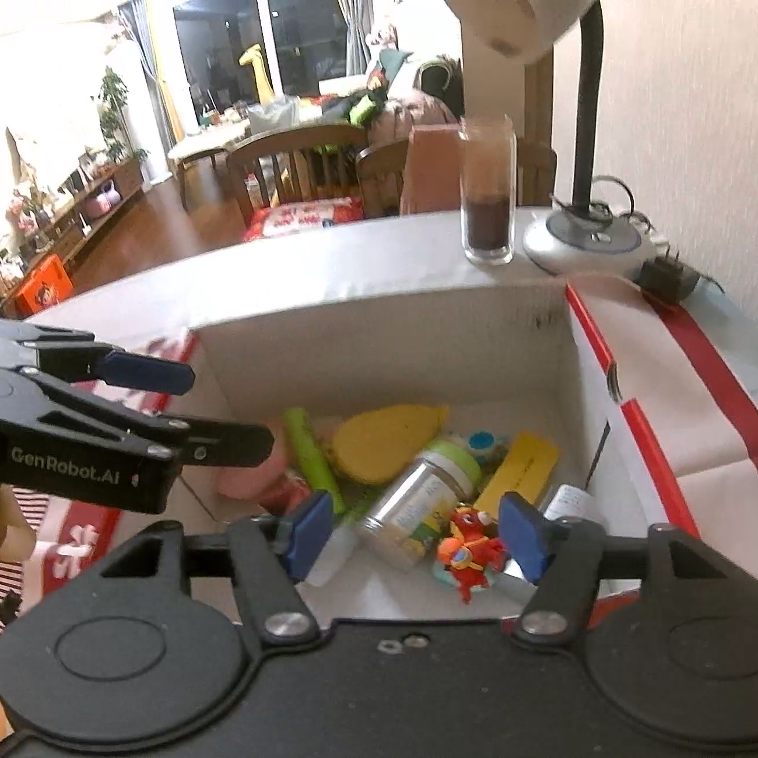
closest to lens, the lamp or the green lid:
the green lid
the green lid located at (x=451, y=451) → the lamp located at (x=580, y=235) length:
368 millimetres
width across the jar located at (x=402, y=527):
40 millimetres
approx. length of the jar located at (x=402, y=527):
82 millimetres
